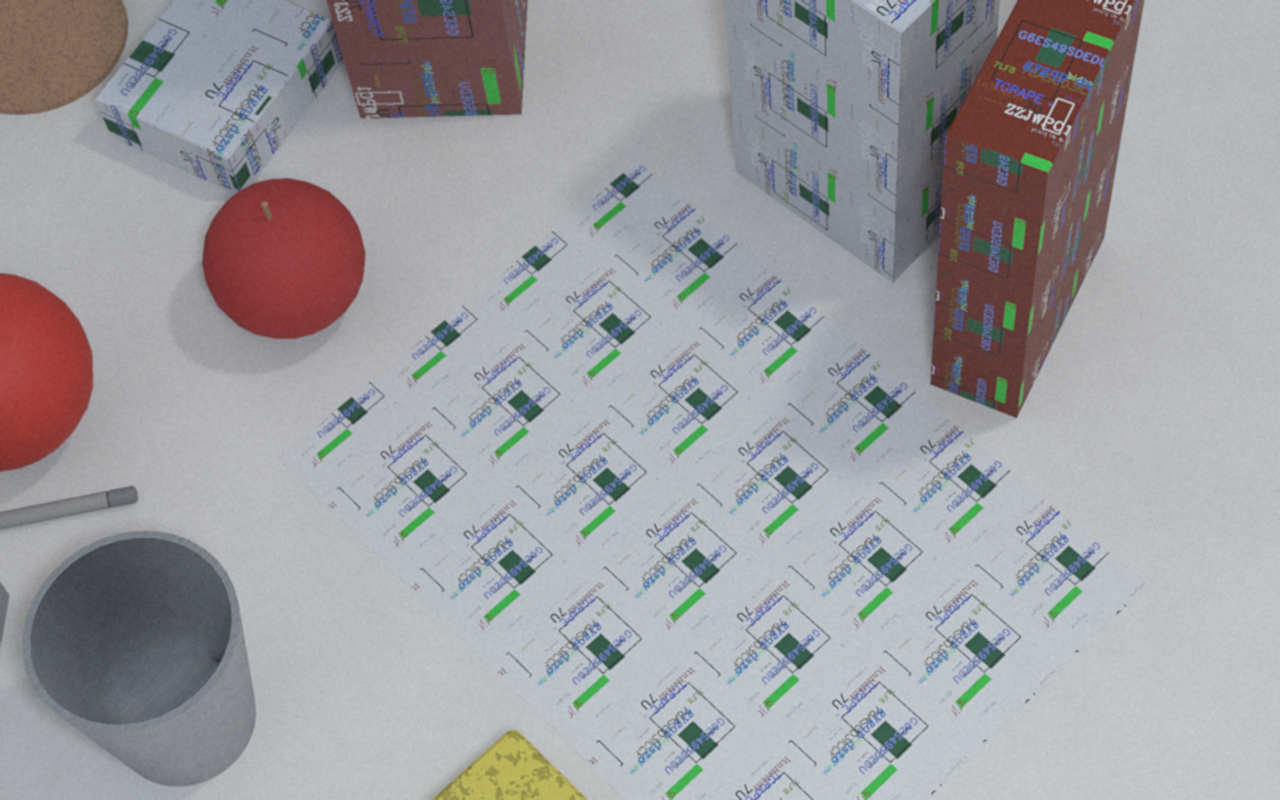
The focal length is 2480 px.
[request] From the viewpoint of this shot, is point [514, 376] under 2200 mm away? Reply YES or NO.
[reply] YES
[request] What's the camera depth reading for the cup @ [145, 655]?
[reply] 992 mm
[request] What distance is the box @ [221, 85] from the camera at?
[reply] 1108 mm
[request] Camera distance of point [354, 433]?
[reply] 1051 mm
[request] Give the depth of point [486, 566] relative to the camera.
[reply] 1016 mm
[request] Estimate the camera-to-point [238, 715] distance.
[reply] 951 mm
